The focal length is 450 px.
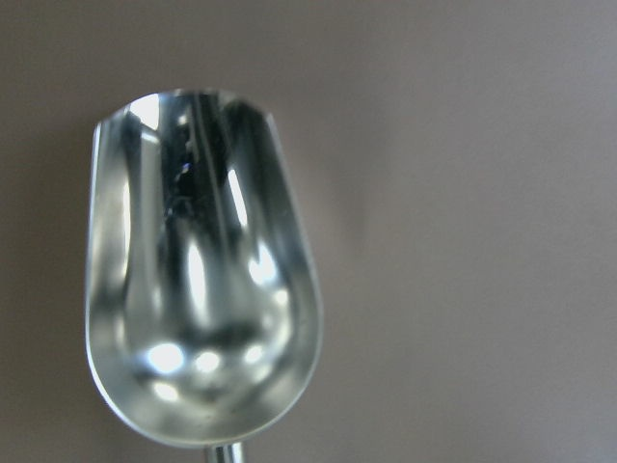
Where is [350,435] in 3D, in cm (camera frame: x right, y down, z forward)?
(2.4, 11.9, 25.9)

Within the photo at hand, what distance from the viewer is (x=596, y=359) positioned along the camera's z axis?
270 millimetres

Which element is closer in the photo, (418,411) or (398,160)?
(398,160)

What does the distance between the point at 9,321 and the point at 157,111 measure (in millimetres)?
126

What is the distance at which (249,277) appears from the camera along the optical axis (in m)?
0.203

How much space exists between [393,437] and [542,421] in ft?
0.314

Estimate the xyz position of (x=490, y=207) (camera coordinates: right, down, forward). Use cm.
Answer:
(9.4, -1.2, 23.3)

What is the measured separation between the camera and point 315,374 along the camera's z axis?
9.62 inches

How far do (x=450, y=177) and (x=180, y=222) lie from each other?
0.133 m

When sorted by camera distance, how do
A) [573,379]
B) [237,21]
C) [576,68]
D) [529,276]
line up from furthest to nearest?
1. [573,379]
2. [529,276]
3. [576,68]
4. [237,21]

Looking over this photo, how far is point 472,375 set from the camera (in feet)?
0.852

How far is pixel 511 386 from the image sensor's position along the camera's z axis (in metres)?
0.266

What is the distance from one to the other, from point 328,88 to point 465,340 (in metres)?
0.158

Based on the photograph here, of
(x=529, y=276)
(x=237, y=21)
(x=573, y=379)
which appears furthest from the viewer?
(x=573, y=379)

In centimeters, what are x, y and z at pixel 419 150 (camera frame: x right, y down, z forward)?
(5.4, -3.9, 22.0)

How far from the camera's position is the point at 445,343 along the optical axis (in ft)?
0.825

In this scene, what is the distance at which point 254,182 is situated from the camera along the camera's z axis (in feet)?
0.669

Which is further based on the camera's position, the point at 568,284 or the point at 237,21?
the point at 568,284

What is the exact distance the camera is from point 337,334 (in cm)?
24.0

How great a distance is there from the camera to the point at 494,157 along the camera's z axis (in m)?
0.226

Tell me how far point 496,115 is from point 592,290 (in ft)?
0.397

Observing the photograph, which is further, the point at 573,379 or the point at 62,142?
the point at 573,379

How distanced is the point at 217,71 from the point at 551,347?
0.787 ft
